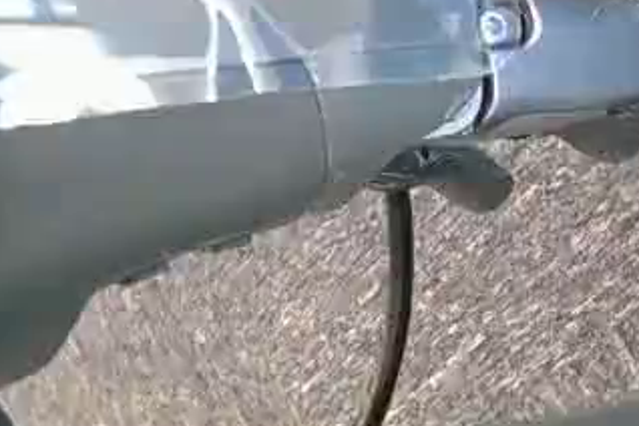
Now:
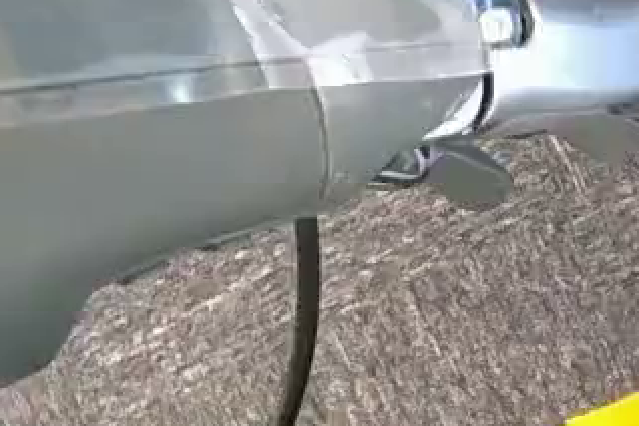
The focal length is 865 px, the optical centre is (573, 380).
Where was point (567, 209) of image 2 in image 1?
out of view
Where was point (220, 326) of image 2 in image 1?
[447, 399]
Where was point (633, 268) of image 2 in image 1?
out of view
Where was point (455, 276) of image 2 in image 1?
out of view
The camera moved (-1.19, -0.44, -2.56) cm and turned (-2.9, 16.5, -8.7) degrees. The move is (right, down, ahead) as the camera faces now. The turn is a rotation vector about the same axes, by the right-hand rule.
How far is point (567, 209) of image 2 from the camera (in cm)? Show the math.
Match in image 1: out of view, so can't triangulate
Depth ≈ 46.0 cm
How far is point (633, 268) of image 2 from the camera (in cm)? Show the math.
Match in image 1: out of view, so can't triangulate
Depth ≈ 45.6 cm
